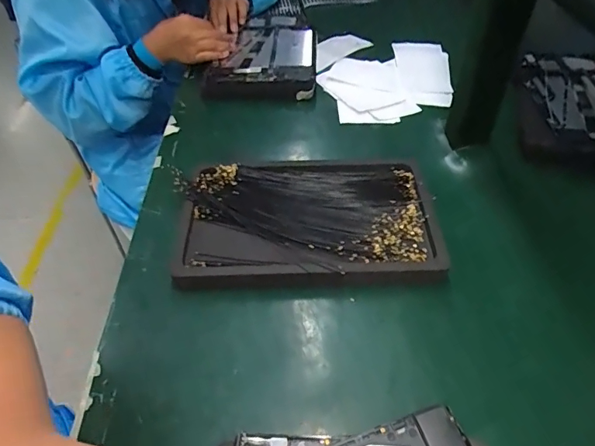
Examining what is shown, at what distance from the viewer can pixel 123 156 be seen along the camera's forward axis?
0.863 m

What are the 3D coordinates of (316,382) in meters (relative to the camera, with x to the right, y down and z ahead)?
(0.015, 0.124, 0.342)

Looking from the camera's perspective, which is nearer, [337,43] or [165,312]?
[165,312]

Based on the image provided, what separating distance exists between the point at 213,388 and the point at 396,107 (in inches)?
16.96

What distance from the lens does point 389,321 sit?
36.9cm

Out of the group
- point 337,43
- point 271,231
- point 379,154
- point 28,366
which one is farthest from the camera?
point 337,43

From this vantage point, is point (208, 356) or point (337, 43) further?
point (337, 43)

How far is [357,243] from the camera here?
1.345ft

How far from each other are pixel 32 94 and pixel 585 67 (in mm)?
821

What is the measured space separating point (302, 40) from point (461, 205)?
389 millimetres

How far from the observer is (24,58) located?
67.7 centimetres

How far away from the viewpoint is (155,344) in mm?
361

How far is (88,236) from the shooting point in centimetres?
143.9

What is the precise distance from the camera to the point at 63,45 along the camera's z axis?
0.644 meters

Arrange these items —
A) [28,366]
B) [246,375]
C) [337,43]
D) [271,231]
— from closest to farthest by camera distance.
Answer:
[28,366]
[246,375]
[271,231]
[337,43]

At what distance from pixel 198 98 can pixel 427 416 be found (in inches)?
19.61

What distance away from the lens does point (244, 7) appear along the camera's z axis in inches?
30.26

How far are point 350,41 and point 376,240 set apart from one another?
1.355ft

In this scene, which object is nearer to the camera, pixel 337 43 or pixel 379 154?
pixel 379 154

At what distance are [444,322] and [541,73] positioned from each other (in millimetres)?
437

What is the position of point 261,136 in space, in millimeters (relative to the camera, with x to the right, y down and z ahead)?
(-47, -114, 580)

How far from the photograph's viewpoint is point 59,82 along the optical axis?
65.0 centimetres

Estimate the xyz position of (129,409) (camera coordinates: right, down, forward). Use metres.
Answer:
(-0.122, 0.136, 0.322)
